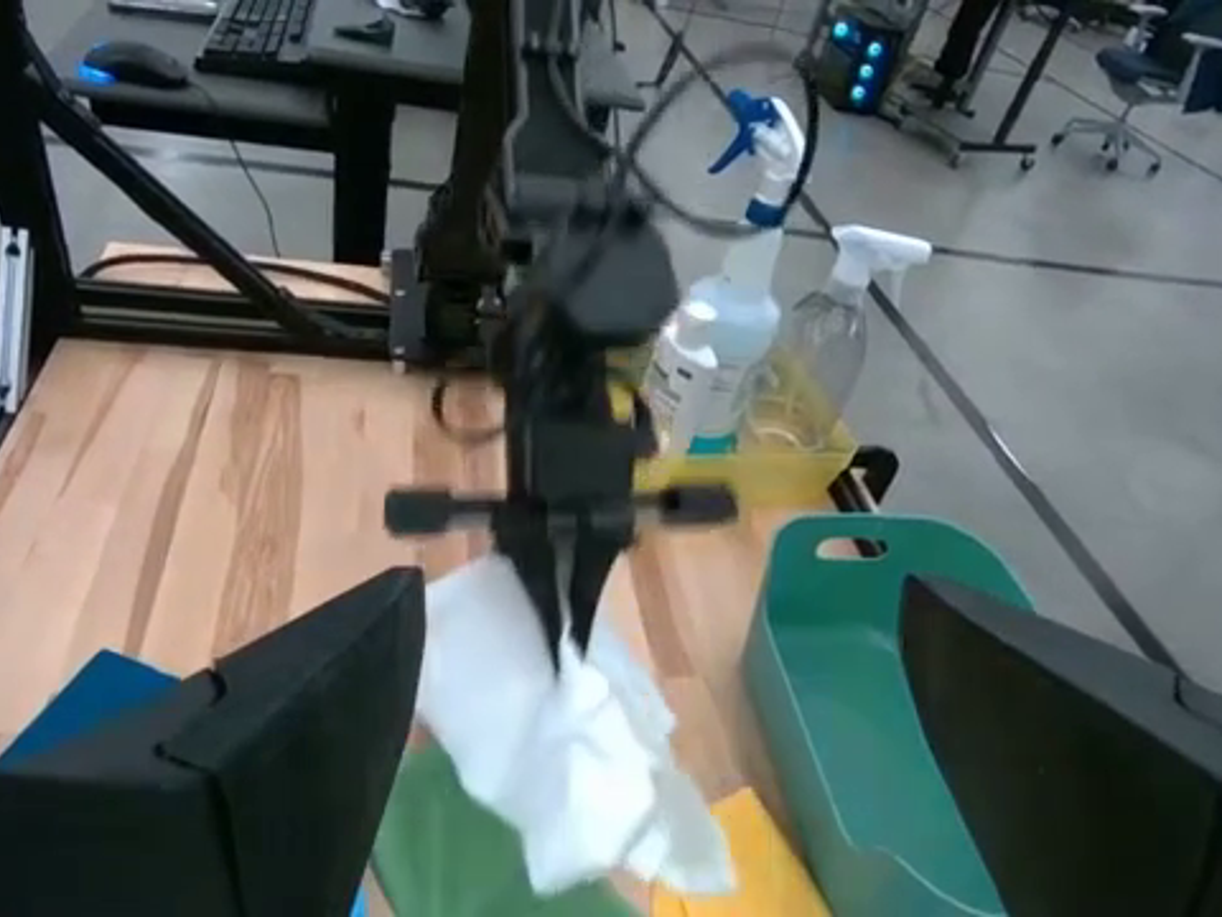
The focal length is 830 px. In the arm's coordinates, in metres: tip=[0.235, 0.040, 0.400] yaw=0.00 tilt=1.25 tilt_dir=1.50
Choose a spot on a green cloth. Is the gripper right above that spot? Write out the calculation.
Green cloth: pixel (449, 867)
Spot straight below the gripper: below the image
Gap right in the image ≈ -0.015 m
Gap up in the image ≈ 0.151 m
Image right, in the arm's axes = (cos(yaw), sin(yaw)) = (cos(0.00), sin(0.00)) = (1.000, 0.000)
Image up, in the arm's axes = (-sin(yaw), cos(yaw)) = (0.000, 1.000)
Move = gap right × image right + gap up × image up = -0.015 × (1.000, 0.000) + 0.151 × (0.000, 1.000) = (-0.015, 0.151) m
New position = tip + move = (0.235, 0.040) + (-0.015, 0.151) = (0.220, 0.191) m
Distance to move = √((-0.015)² + 0.151²) = 0.152 m
Lined up (within 0.02 m)? 0.152 ≥ 0.02, so no
